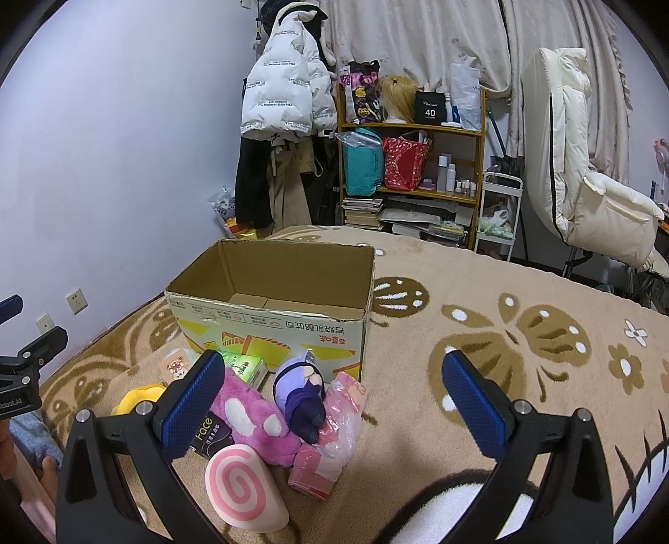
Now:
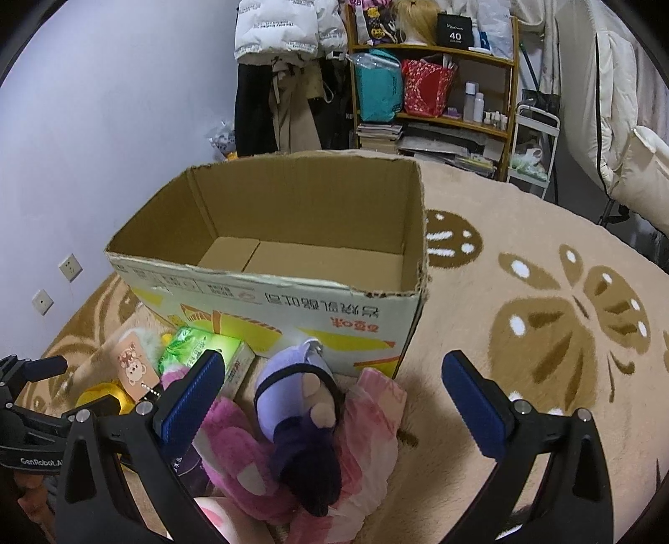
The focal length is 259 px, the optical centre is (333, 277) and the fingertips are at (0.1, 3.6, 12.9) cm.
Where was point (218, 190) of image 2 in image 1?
[239, 259]
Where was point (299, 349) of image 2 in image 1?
[301, 357]
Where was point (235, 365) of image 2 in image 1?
[256, 373]
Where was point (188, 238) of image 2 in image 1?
[217, 290]
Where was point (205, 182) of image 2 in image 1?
[231, 252]
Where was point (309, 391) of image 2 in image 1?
[308, 374]
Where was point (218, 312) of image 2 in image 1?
[251, 337]
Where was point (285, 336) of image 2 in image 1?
[292, 351]
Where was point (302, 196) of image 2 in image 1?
[299, 268]
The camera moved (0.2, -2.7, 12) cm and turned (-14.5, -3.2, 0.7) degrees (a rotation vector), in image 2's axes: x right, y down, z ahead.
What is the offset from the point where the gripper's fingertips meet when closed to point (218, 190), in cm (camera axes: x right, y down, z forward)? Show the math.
Same point in image 1: (239, 259)
Lens distortion: too large to triangulate
Estimated depth ≈ 25.5 cm
Right of the camera ≈ -12.8 cm
Down from the camera ≈ -9.7 cm
Offset = (right, down, depth) − fingertips = (-12.8, -9.7, 25.5) − (0.1, 3.6, 12.9) = (-12.9, -13.3, 12.6) cm
Would closing now pinch that exact spot? no
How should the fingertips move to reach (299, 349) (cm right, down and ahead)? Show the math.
Same point in image 1: (301, 357)
Lens distortion: small
Corrected for the turn = (301, 357) rotated by (14.5, 3.2, -0.7) degrees = (317, 289)
Disparity in y = 289 − 349 = -60 px
Pixels from centre = 289 − 277 = 12 px
Depth = (focal length × move down − pixels from centre × move ahead) ÷ disparity = (259 × (-2.7) − 12 × 12) ÷ (-60) = (-699.3 − 144) ÷ (-60) = -843.3 ÷ (-60) = 14.1 cm
Right of the camera = (x − centre x) × depth ÷ focal length = (299 − 333) × 14.1 ÷ 259 = -1.9 cm
Down from the camera = (y − centre y) × depth ÷ focal length = (349 − 277) × 14.1 ÷ 259 = 3.9 cm
Offset = (right, down, depth) − fingertips = (-1.9, 3.9, 14.1) − (0.1, 3.6, 12.9) = (-2.0, 0.3, 1.2) cm
Would closing now pinch that exact spot? maybe
